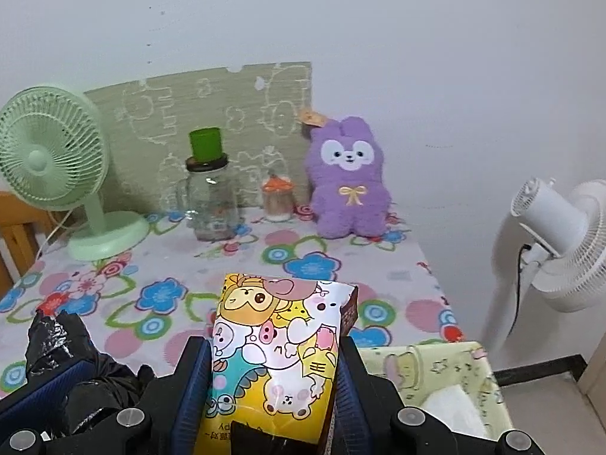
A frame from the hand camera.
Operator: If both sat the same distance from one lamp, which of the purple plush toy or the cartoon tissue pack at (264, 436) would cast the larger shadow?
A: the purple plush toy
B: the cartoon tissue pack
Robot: A
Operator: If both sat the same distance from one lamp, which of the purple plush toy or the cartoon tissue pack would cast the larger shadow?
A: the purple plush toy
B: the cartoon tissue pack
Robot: A
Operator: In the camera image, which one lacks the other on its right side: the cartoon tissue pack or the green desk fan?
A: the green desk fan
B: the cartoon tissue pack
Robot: B
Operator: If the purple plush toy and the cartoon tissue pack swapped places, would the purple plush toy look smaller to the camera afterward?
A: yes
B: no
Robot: B
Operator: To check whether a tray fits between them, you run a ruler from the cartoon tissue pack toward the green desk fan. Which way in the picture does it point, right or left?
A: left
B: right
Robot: A
